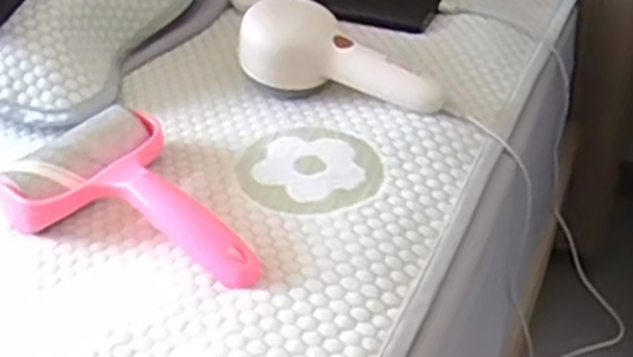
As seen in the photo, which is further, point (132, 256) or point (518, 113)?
point (518, 113)

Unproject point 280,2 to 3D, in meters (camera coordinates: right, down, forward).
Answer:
(-0.030, -0.143, 0.672)

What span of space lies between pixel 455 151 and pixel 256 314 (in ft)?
0.69

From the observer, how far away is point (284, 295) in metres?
0.49

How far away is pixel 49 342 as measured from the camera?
0.47m

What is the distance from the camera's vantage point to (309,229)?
54.4 centimetres

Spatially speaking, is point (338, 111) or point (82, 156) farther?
point (338, 111)

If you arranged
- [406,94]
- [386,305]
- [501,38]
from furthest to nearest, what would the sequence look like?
[501,38] → [406,94] → [386,305]

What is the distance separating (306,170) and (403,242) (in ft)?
0.32

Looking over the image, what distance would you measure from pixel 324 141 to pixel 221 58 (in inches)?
7.03

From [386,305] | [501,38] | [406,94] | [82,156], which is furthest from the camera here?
[501,38]

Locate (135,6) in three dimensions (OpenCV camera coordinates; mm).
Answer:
(-162, -154, 741)

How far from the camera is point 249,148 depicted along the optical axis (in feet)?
2.03

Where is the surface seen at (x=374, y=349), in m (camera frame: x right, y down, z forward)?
(0.032, 0.096, 0.466)

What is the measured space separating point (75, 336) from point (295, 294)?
12.9cm

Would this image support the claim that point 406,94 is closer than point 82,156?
No

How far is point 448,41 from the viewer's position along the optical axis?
73.5 centimetres

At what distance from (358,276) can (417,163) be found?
12.4 centimetres

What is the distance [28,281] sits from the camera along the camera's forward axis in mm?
525

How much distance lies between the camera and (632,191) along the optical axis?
1221 millimetres

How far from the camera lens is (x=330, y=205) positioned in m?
0.56

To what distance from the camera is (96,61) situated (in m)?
0.69

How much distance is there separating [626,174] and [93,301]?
36.73 inches
